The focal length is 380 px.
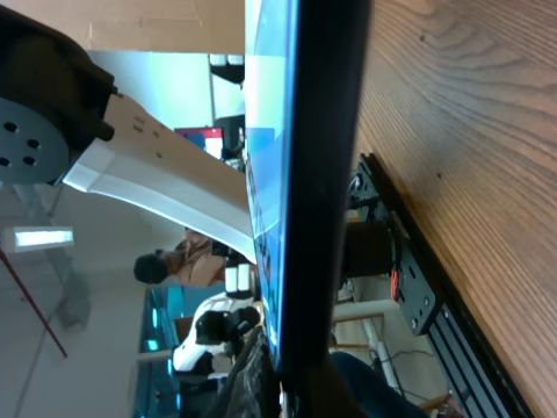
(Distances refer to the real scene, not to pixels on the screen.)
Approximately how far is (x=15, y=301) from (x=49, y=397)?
1086 mm

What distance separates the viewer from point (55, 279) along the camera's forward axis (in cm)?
456.7

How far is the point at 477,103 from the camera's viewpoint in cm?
30.9

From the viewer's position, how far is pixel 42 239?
13.645ft

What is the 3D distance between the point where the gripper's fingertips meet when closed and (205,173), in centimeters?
22.6

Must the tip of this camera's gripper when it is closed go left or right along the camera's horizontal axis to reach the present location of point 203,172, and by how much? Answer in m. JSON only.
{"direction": "left", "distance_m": 0.063}

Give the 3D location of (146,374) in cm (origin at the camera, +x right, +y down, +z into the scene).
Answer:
(-147.9, 186.7, 431.6)

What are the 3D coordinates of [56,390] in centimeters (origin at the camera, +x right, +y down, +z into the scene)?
(-232.1, 190.3, 404.0)

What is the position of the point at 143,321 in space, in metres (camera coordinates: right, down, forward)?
(-1.612, 1.342, 4.593)

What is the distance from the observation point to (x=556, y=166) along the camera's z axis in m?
0.236

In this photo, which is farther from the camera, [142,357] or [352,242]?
[142,357]

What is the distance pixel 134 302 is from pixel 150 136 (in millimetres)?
4916

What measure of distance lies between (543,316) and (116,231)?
15.378 feet

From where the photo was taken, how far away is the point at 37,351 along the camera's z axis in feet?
13.843

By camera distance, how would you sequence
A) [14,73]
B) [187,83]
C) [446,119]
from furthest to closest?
1. [187,83]
2. [446,119]
3. [14,73]

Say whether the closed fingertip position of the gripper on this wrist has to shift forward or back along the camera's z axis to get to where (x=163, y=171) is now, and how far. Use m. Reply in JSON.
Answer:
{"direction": "forward", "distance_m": 0.184}

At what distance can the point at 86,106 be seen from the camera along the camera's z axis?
10.01 inches

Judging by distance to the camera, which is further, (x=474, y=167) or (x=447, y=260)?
(x=447, y=260)

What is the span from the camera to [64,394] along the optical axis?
4.038 metres

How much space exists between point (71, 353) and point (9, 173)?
4.828 meters

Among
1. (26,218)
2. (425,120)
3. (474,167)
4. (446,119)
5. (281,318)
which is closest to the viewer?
(281,318)

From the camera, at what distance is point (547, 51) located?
0.781 ft

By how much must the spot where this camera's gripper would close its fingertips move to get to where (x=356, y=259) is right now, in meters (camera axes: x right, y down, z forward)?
(0.081, 0.020, 0.312)

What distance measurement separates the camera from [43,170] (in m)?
0.241

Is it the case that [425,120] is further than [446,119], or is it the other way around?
[425,120]

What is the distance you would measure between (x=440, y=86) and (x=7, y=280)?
197.11 inches
